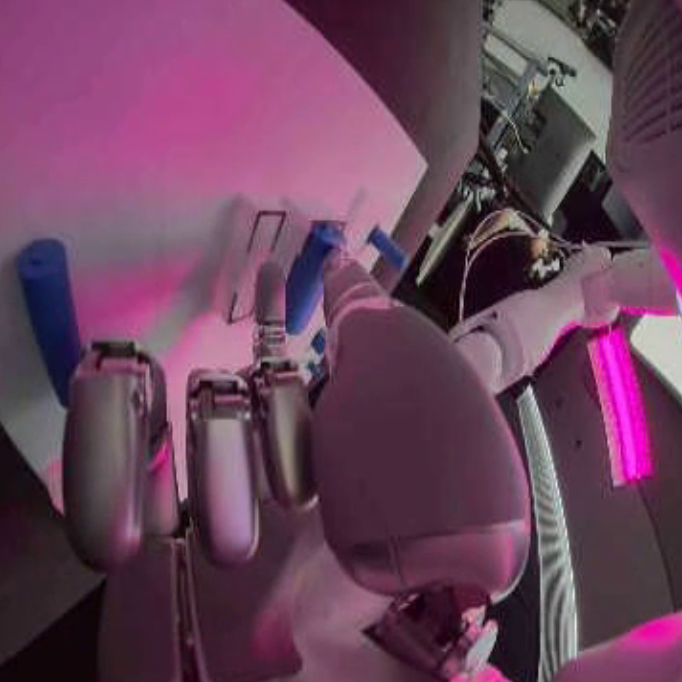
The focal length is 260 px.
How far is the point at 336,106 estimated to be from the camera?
0.110 m

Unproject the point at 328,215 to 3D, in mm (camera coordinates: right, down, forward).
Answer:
(-8, -70, 170)

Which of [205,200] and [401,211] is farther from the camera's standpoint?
[401,211]

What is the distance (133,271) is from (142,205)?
21mm

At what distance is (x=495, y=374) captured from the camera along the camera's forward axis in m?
0.340

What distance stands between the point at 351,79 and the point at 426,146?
0.597 ft

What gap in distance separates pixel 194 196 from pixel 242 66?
42 millimetres

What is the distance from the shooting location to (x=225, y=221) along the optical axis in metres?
0.101

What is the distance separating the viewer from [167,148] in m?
0.061

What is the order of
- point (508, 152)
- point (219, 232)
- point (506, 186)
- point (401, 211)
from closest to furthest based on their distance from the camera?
point (219, 232)
point (401, 211)
point (506, 186)
point (508, 152)

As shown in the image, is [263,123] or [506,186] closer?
[263,123]

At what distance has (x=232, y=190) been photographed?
0.095 metres

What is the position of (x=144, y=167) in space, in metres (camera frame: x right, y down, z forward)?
(-0.060, -0.044, 0.058)

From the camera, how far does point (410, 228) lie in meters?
0.424

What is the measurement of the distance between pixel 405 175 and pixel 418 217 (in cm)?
19.9

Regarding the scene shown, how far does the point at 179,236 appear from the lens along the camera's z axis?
85 mm

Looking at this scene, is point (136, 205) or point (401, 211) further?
point (401, 211)

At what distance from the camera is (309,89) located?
0.299ft

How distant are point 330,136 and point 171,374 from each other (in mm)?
136

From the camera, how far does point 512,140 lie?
1.107 metres

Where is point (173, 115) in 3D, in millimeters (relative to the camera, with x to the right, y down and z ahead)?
(-50, -56, 56)

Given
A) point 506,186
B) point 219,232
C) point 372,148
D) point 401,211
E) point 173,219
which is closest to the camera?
point 173,219

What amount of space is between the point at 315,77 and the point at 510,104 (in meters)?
1.528
